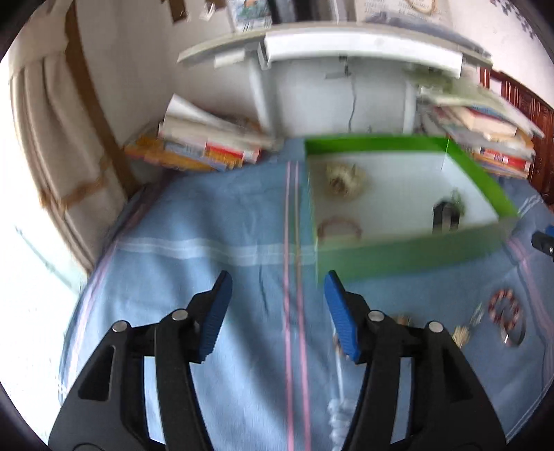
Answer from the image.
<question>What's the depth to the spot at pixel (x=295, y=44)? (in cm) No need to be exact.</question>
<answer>16 cm</answer>
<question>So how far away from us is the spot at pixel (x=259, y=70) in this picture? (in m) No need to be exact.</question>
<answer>0.35 m</answer>
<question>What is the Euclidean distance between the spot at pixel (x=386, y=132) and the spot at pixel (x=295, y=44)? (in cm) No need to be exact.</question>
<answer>43 cm</answer>
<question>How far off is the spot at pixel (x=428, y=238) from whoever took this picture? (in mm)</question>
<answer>152 mm</answer>
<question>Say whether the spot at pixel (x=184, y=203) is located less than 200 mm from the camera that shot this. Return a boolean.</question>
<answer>False</answer>
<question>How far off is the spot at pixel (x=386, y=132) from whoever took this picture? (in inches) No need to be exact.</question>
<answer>19 in</answer>
